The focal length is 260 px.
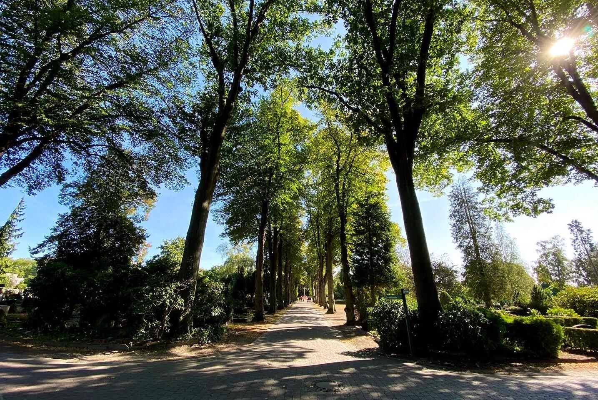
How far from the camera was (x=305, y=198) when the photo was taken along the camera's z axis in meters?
26.9

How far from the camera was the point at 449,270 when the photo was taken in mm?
33156

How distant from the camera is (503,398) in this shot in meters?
4.24

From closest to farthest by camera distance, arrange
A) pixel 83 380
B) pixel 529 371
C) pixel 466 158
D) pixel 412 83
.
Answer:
pixel 83 380 < pixel 529 371 < pixel 412 83 < pixel 466 158

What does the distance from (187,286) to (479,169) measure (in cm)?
1507

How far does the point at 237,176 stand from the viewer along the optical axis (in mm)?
18047

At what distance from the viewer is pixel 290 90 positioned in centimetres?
1920

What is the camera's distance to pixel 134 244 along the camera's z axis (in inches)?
535

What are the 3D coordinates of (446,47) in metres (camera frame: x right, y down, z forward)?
(5.98, -6.17, 10.46)

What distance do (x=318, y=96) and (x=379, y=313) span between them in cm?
994

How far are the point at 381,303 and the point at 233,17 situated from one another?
13870 millimetres

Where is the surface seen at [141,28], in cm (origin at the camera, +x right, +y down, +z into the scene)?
(-725, -791, 1189)

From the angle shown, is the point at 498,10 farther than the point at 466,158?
No

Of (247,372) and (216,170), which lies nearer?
(247,372)

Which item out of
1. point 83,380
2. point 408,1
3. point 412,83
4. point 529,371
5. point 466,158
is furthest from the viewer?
point 466,158

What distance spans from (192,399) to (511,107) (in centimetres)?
1508

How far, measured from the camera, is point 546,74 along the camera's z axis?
11.1 metres

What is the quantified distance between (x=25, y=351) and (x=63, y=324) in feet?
6.51

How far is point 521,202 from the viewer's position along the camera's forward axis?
1327 cm

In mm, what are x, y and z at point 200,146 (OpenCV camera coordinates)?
(-5115, -2795, 13375)

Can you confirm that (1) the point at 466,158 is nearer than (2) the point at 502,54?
No

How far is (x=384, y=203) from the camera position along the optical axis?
21.9 meters

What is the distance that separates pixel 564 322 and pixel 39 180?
2674 centimetres
